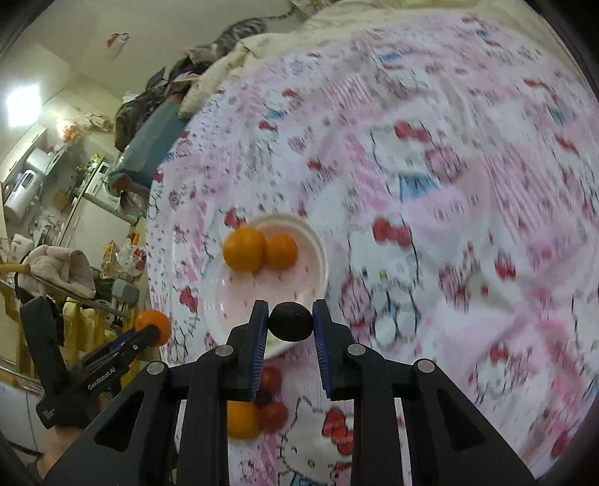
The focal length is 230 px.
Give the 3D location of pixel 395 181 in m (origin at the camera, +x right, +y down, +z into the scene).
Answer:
(0.126, -0.081, 0.249)

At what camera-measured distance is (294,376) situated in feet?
0.766

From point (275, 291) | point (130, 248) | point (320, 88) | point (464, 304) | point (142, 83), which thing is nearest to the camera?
point (464, 304)

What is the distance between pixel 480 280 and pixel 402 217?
4.23 inches

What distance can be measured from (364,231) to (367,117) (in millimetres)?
210

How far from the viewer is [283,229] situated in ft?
1.031

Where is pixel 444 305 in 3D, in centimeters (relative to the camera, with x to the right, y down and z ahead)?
(15.1, 5.5, 18.4)

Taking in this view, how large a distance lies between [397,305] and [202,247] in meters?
0.330

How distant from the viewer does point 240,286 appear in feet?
1.091

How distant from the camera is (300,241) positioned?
29.6cm

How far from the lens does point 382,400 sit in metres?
0.050

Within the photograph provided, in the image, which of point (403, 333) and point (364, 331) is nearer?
point (403, 333)

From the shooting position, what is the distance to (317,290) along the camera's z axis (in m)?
0.251

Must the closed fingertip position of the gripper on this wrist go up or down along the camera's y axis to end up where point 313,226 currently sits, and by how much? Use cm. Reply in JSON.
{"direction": "up", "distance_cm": 6.7}

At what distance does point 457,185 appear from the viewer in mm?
199

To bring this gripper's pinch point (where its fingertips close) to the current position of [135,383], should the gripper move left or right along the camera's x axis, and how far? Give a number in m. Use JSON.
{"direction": "left", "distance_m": 0.051}

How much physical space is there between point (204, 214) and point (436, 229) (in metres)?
0.393

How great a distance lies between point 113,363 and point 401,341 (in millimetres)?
256

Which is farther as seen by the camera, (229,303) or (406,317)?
(229,303)

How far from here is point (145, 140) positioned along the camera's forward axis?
1.637 ft

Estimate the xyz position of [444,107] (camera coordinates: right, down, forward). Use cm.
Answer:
(22.0, -20.2, 22.8)

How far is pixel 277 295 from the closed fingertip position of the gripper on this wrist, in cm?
16.8

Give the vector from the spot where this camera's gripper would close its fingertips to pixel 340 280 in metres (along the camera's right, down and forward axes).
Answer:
(0.054, -0.003, 0.118)

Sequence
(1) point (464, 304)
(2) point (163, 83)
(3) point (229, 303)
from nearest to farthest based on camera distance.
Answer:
(1) point (464, 304)
(3) point (229, 303)
(2) point (163, 83)

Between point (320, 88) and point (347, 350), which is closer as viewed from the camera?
point (347, 350)

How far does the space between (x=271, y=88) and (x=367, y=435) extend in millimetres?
646

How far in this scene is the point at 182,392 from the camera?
0.061 m
